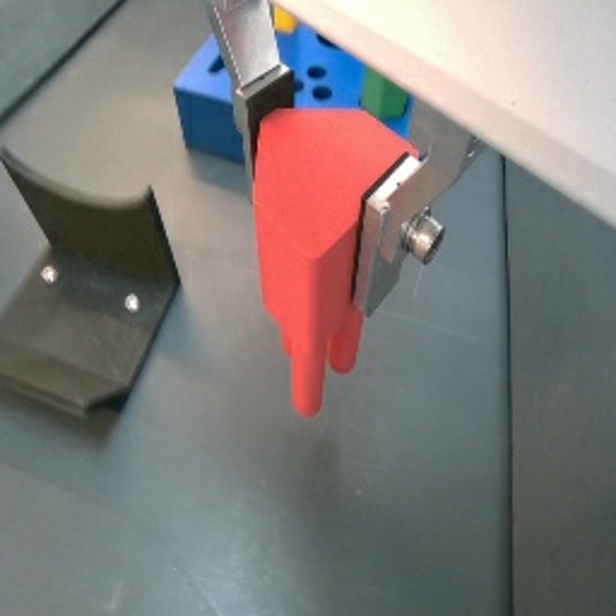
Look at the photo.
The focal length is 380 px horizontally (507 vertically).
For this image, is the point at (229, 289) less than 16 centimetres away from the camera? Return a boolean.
false
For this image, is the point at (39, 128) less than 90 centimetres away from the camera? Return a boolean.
true
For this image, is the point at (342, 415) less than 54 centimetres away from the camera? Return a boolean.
true
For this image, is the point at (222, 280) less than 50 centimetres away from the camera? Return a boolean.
true
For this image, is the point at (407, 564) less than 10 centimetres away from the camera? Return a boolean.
false
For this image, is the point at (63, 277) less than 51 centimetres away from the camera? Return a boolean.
true
